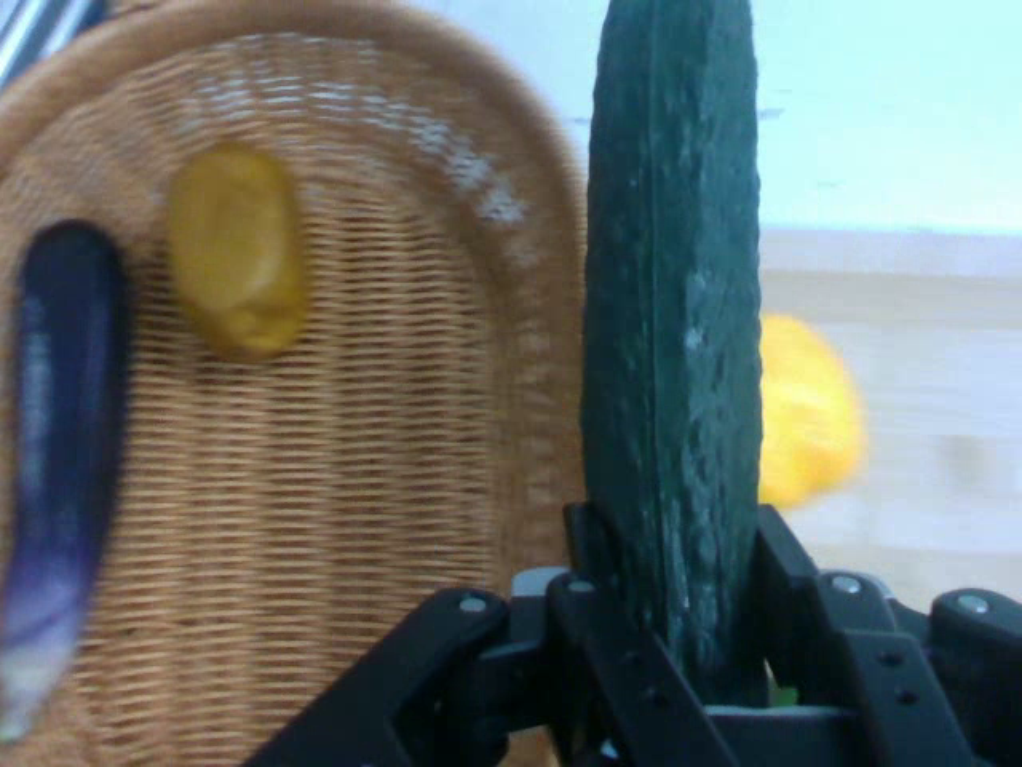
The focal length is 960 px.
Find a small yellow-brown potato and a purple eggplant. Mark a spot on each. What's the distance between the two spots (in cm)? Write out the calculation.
Small yellow-brown potato: pixel (241, 248), depth ≈ 36.4 cm
Purple eggplant: pixel (64, 465), depth ≈ 36.1 cm
Gap across the image ≈ 10.4 cm
Depth gap = 36.4 − 36.1 = 0.3 cm
Total distance = √(gap across the image² + depth gap²) = √(10.4² + 0.3²) = 10.4 cm
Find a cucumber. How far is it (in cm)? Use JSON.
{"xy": [671, 321], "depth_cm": 15.3}
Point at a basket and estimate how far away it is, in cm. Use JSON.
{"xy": [401, 478], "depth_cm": 39.1}
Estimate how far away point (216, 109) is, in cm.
41.4
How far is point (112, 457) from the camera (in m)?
0.37
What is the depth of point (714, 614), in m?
0.15
